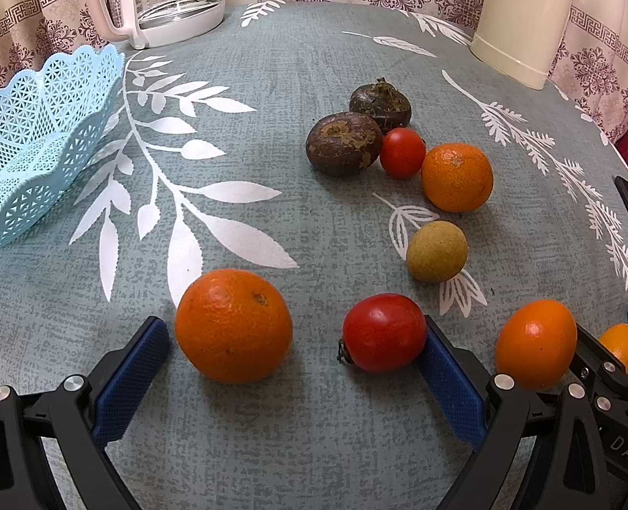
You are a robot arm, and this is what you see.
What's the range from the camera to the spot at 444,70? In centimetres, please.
24.2 centimetres.
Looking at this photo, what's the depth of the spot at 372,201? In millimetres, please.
149 millimetres.
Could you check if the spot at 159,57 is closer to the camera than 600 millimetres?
Yes.
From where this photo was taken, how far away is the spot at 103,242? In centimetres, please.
12.6 centimetres.
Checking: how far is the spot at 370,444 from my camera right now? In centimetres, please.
8.9 centimetres.
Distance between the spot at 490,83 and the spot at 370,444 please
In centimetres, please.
34.1 centimetres.
